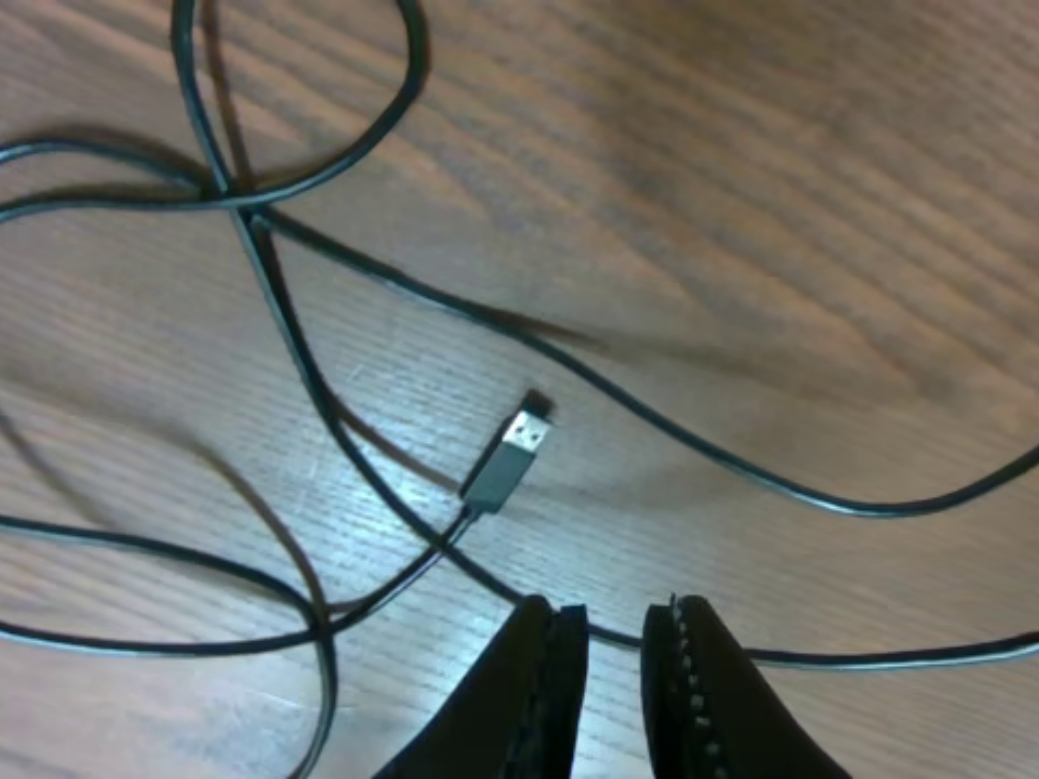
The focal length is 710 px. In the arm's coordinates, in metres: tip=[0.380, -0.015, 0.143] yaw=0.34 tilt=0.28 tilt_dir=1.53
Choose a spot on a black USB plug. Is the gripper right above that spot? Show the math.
Black USB plug: at (507, 457)
Where the gripper would land: (566, 402)
Offset right in the image ≈ -0.021 m
Offset up in the image ≈ -0.017 m
Image right, in the arm's axes = (cos(yaw), sin(yaw)) = (cos(0.34), sin(0.34)) = (0.943, 0.333)
Image up, in the arm's axes = (-sin(yaw), cos(yaw)) = (-0.333, 0.943)
Move = offset right × image right + offset up × image up = -0.021 × (0.943, 0.333) + (-0.017) × (-0.333, 0.943) = (-0.014, -0.023) m
Goal = tip + move = (0.380, -0.015) + (-0.014, -0.023) = (0.366, -0.038) m
Distance to move = √((-0.014)² + (-0.023)²) = 0.027 m
Lined up (within 0.02 m)? 0.027 ≥ 0.02, so no
